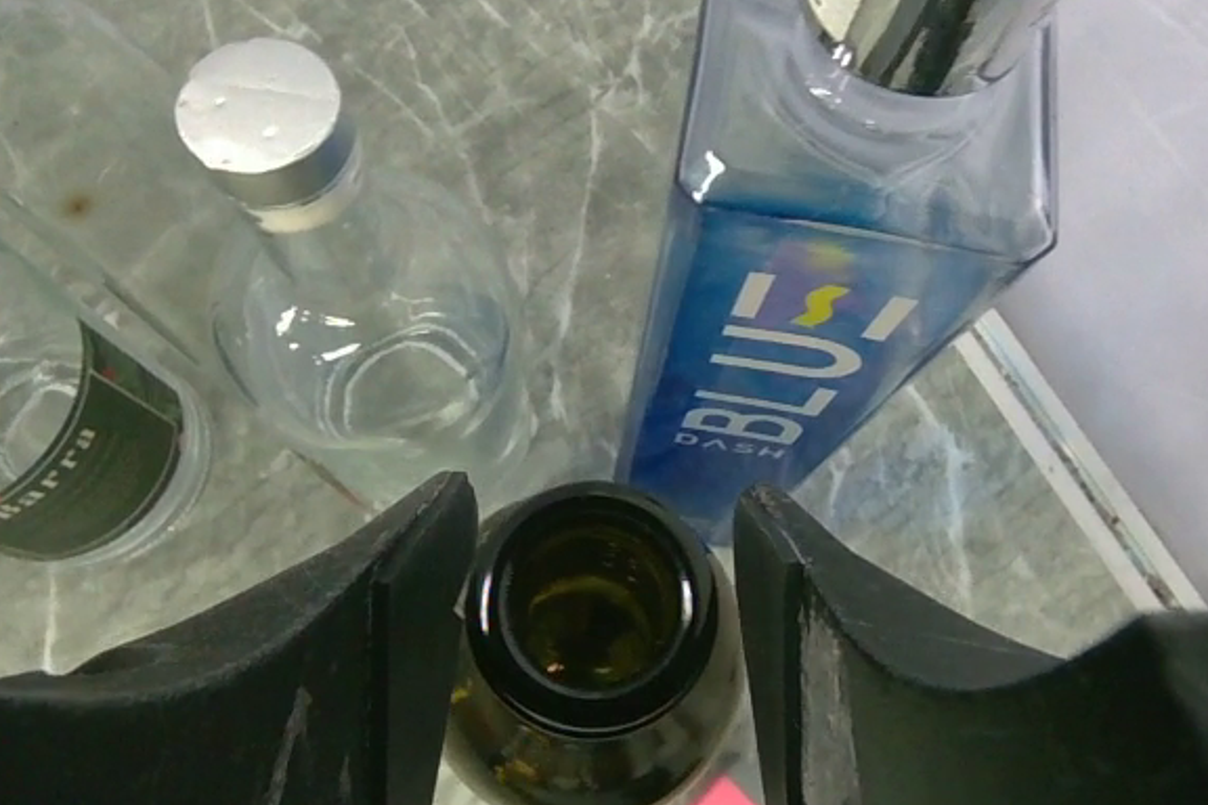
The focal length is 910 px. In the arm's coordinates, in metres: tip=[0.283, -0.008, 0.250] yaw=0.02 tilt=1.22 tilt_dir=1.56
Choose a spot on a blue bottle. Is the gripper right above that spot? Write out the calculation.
Blue bottle: at (837, 288)
Where the gripper would land: (589, 631)
Gap right in the image ≈ 0.039 m
Gap up in the image ≈ 0.035 m
Image right, in the arm's axes = (cos(yaw), sin(yaw)) = (cos(0.02), sin(0.02)) = (1.000, 0.020)
Image up, in the arm's axes = (-sin(yaw), cos(yaw)) = (-0.020, 1.000)
Move = gap right × image right + gap up × image up = 0.039 × (1.000, 0.020) + 0.035 × (-0.020, 1.000) = (0.038, 0.036) m
New position = tip + move = (0.283, -0.008) + (0.038, 0.036) = (0.321, 0.028) m
Distance to move = √(0.038² + 0.036²) = 0.052 m
Lined up (within 0.02 m)? 0.052 ≥ 0.02, so no
